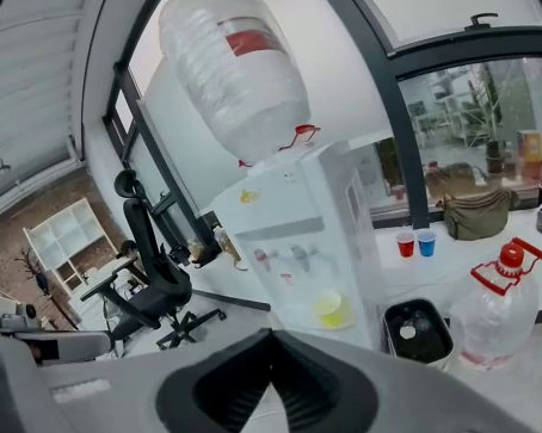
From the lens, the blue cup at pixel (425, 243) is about 0.517 metres away.
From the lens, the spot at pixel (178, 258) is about 1.778 metres away.
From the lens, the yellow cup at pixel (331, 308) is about 0.378 metres away.
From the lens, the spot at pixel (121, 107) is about 1.677 metres away.
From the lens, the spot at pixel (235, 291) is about 1.270 metres away.
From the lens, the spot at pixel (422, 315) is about 0.512 metres away.
